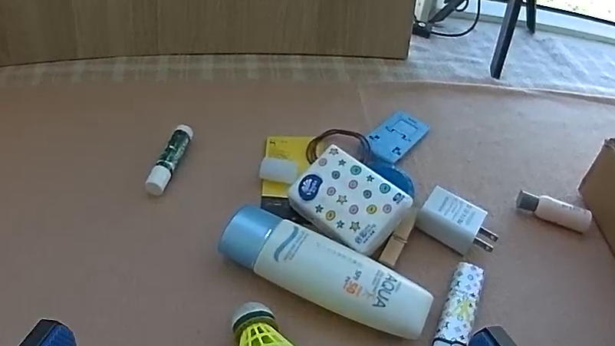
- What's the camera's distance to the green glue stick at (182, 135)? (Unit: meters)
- about 0.393 meters
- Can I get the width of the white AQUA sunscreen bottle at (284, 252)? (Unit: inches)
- about 1.6 inches
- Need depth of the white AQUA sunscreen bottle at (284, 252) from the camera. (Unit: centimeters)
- about 29.9 centimeters
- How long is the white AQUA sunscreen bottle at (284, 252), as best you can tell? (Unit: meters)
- about 0.143 meters
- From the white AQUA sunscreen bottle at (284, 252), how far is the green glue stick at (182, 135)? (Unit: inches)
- about 6.0 inches
